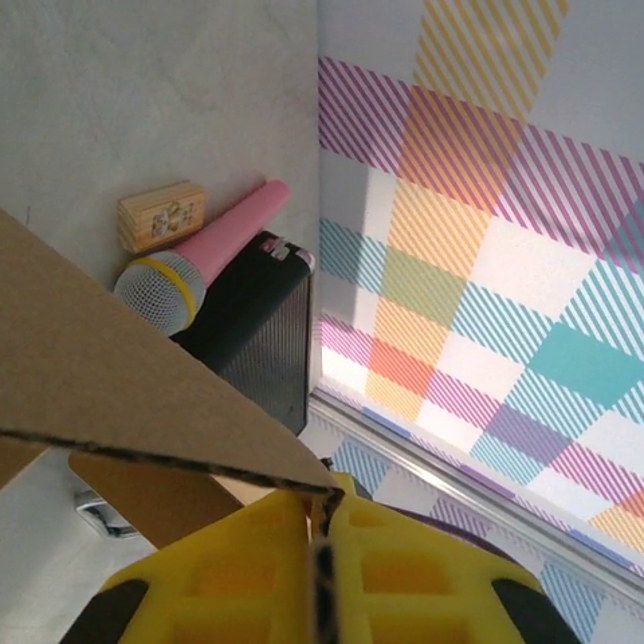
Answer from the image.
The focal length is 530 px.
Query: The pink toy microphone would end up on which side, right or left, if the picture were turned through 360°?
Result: left
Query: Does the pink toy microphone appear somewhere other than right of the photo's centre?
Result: yes
